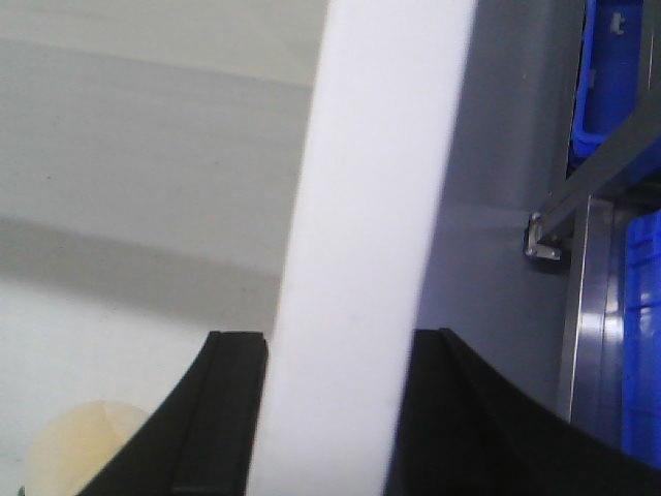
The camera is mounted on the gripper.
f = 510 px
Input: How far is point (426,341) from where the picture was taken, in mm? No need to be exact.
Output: 103
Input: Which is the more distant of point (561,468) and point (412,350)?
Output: point (412,350)
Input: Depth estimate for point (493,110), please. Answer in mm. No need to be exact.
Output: 1196
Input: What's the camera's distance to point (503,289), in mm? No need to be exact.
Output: 1057
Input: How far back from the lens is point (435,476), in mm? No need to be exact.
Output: 71
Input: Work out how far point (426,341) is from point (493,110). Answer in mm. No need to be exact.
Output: 1190
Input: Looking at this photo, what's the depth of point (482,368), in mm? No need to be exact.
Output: 94
